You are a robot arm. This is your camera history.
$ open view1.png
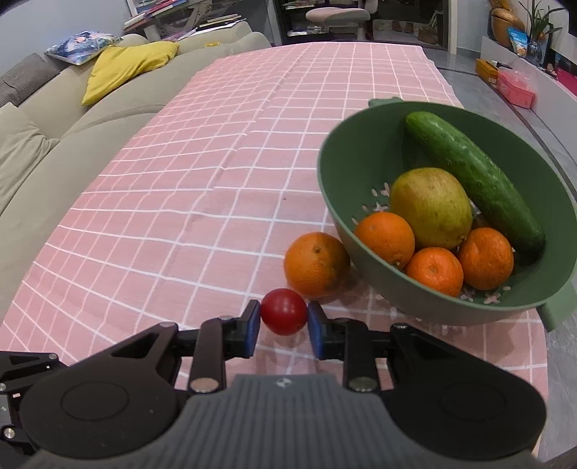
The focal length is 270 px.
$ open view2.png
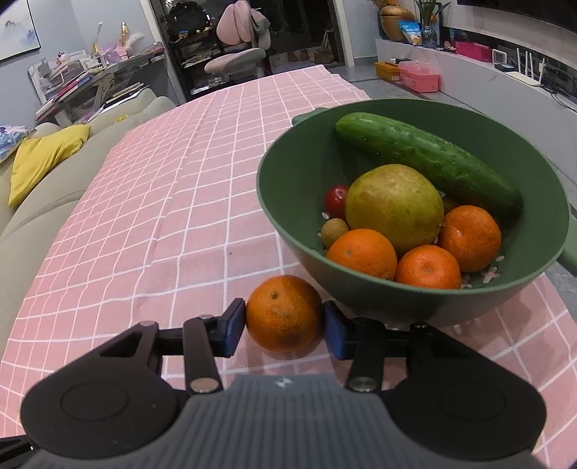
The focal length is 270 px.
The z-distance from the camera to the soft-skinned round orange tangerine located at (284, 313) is 124 millimeters.
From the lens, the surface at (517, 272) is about 118 millimeters away.
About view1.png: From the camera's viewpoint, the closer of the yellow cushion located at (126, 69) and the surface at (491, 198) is the surface at (491, 198).
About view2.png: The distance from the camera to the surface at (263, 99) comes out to 550 millimeters.
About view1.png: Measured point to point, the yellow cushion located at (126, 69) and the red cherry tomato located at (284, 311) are 1284 millimeters apart.
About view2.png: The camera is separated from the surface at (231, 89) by 721 millimeters.
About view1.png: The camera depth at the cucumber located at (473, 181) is 162 millimeters.
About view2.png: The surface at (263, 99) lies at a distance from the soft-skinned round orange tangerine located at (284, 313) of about 558 millimeters.
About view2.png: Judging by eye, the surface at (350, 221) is 174 millimeters from the camera.
